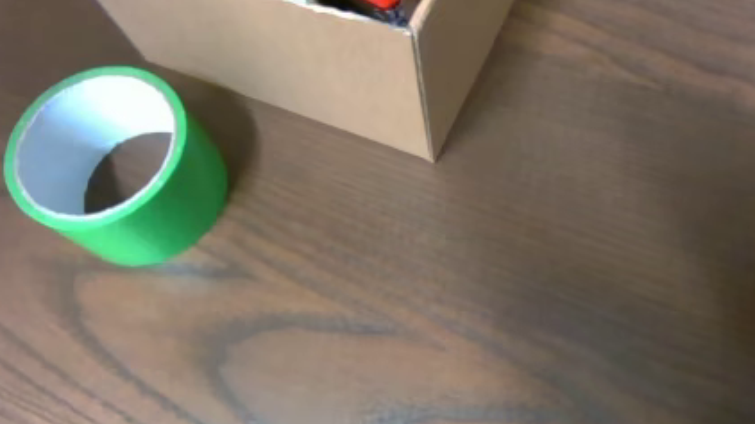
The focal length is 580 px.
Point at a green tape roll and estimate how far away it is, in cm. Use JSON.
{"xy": [113, 102], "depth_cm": 30.2}
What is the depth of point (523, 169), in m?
0.310
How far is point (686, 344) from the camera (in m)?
0.276
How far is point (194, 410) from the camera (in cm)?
28.0
